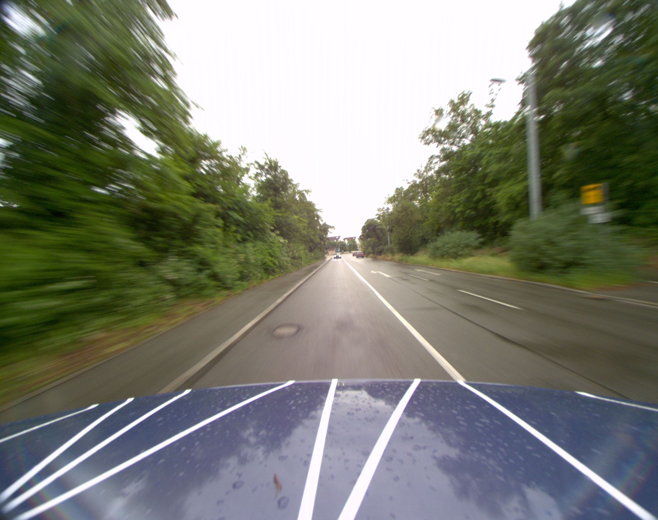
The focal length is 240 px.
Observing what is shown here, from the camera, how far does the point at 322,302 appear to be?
8332 millimetres

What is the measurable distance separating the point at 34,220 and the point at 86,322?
2.41 metres

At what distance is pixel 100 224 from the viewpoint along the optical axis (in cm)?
552

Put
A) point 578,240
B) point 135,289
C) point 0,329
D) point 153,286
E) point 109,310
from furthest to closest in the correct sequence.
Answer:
point 578,240
point 153,286
point 135,289
point 109,310
point 0,329

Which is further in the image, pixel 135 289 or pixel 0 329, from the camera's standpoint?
pixel 135 289

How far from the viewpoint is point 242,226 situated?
1420cm

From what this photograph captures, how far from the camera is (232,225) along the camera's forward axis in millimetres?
13343

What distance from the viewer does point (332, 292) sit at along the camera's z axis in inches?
362

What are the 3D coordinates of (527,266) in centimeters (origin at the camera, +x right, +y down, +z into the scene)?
(786, 26, 945)

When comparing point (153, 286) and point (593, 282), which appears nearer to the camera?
point (153, 286)

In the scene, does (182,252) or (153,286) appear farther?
(182,252)

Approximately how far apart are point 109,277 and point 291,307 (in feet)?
14.1

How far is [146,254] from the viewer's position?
699cm

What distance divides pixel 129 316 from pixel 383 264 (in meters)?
19.9

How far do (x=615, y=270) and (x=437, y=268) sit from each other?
9218 millimetres

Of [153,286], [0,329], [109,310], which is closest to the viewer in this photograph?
[0,329]

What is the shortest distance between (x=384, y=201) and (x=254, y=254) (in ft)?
231

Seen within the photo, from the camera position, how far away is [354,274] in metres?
15.1

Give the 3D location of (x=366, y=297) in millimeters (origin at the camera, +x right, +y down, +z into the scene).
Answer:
(1245, 1224, 7998)

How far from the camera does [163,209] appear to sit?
742 centimetres

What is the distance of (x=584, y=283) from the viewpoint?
23.6ft

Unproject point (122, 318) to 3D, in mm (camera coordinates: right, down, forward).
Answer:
(-4330, 1227, 5293)

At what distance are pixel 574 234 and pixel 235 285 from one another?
1252 cm
